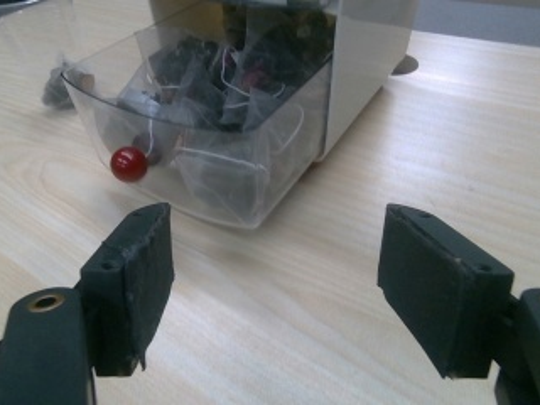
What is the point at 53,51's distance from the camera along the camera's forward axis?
0.885ft

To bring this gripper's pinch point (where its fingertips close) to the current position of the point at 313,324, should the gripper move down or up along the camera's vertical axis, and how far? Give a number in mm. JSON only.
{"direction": "down", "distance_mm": 52}

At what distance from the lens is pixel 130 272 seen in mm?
69

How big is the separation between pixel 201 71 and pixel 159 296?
173mm

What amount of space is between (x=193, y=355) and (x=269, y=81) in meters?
0.149

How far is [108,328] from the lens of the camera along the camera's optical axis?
0.068m

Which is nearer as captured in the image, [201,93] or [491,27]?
[201,93]

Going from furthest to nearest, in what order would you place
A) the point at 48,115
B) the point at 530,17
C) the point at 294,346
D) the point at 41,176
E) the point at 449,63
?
the point at 530,17 > the point at 449,63 > the point at 48,115 > the point at 41,176 > the point at 294,346

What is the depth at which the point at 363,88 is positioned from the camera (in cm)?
24.8

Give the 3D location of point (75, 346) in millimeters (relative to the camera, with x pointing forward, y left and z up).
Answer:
(52, 29, -21)

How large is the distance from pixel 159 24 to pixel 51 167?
13.2cm

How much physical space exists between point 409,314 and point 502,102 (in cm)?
28.3

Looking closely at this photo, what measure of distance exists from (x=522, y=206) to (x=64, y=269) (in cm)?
26.8

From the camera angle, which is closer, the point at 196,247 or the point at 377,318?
the point at 377,318

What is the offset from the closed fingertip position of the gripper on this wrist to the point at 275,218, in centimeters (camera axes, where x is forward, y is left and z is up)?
(11.1, -0.3, -0.3)

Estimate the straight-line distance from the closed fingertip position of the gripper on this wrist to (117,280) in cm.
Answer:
5.6

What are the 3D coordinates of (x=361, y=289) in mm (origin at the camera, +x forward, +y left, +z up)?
(189, -46, -44)

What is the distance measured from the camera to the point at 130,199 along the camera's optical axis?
0.237 metres

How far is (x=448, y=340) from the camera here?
0.245 ft

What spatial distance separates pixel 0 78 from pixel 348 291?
0.414 meters

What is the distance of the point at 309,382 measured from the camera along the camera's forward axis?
159 millimetres

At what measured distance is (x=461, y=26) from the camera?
134.8 centimetres

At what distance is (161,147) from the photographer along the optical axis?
171mm

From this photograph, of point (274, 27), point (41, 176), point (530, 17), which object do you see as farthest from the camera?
point (530, 17)

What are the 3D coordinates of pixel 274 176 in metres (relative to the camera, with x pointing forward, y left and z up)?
(0.182, -0.002, 0.013)

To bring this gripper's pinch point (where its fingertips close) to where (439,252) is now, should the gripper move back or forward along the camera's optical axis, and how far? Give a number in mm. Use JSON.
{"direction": "back", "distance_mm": 35}

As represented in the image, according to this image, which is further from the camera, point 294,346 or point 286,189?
point 286,189
